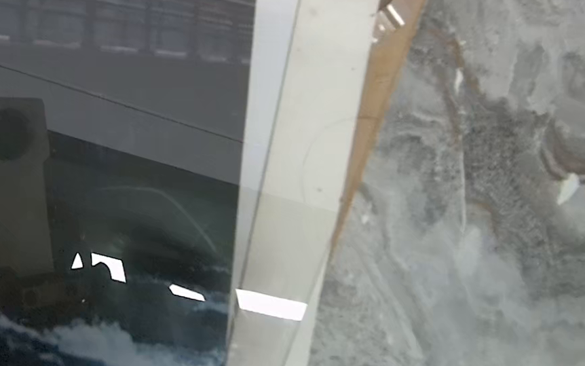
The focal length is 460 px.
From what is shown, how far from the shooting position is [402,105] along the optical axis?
0.159 meters

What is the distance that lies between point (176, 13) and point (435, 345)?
0.422 feet

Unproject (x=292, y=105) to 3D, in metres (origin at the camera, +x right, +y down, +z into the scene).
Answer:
(-0.001, -0.020, 0.133)

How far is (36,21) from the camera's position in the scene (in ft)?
0.300

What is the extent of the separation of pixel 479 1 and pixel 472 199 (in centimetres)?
6.1

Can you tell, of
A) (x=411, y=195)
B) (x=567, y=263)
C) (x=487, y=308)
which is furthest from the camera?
(x=567, y=263)

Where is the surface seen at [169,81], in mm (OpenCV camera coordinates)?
(-31, -24, 112)

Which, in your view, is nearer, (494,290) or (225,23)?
(225,23)

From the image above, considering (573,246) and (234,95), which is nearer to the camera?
(234,95)

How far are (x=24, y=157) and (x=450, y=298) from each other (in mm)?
141

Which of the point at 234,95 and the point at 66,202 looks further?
the point at 234,95

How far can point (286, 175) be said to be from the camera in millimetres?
134

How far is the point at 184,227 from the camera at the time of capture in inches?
4.63

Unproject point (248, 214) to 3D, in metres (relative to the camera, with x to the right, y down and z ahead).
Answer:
(-0.013, 0.008, 0.128)

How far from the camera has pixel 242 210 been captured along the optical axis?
0.127 meters

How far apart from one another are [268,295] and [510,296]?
9.7 centimetres

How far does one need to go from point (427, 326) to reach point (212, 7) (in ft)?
0.383

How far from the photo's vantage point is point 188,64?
0.114m

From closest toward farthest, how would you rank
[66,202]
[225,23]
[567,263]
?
1. [66,202]
2. [225,23]
3. [567,263]

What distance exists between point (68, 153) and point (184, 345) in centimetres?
5.6

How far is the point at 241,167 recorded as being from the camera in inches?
4.96

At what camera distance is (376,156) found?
15.6cm

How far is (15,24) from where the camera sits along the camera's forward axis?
0.089 meters
